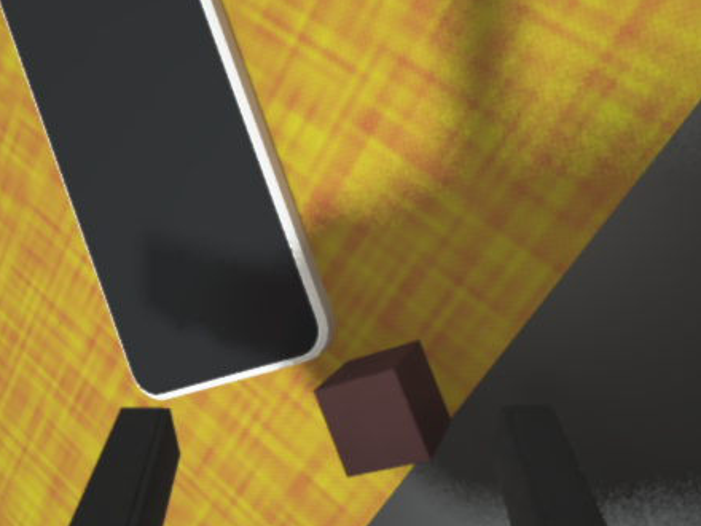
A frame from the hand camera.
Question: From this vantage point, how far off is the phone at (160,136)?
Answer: 17 centimetres.

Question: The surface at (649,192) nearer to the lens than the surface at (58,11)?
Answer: Yes.

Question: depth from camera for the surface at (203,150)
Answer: 16 centimetres.

